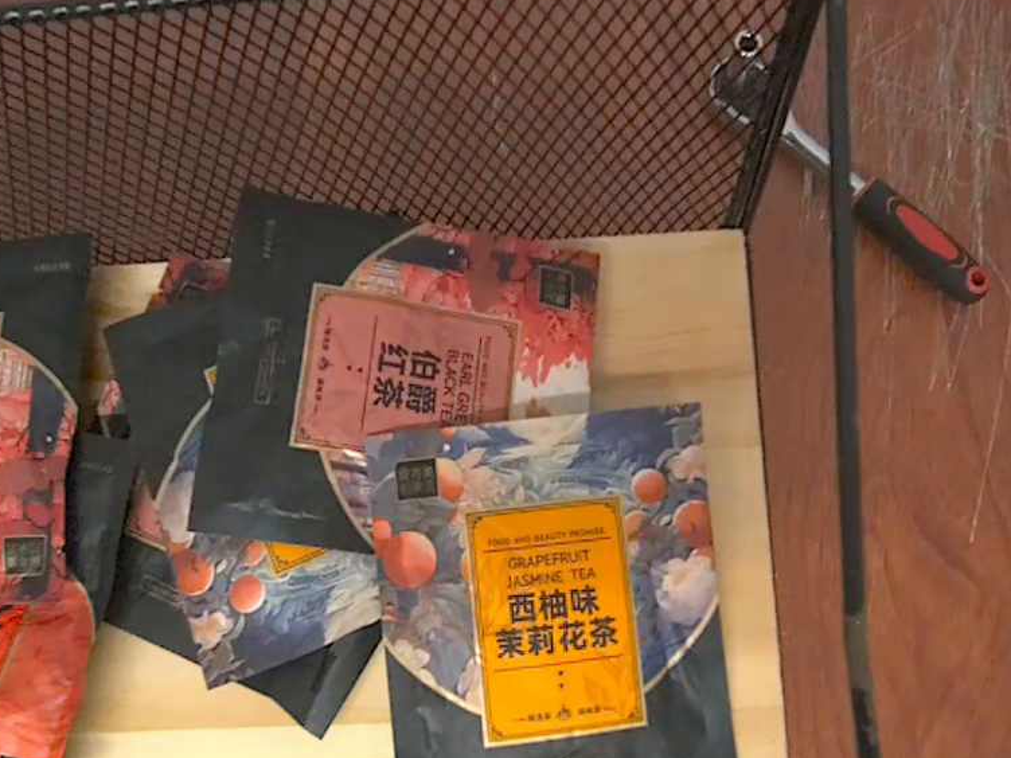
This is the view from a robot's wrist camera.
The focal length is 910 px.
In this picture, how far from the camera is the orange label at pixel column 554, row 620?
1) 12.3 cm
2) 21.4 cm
2
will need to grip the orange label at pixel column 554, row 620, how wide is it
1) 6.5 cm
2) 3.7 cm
2
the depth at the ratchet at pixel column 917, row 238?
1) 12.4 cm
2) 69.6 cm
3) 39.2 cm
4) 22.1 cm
3
